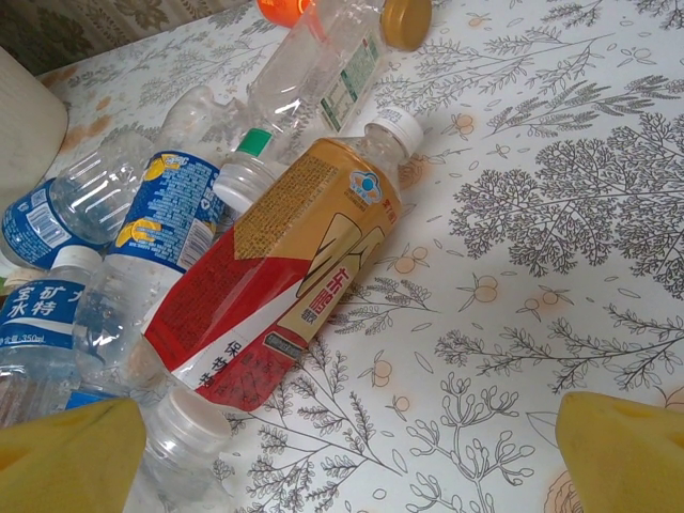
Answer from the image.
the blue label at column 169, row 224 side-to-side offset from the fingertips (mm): left by 107
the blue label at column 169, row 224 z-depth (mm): 253
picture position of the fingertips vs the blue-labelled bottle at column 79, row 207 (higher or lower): lower
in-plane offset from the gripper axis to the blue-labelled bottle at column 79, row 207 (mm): left by 192, then down by 23
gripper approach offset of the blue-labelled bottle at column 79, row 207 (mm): 218
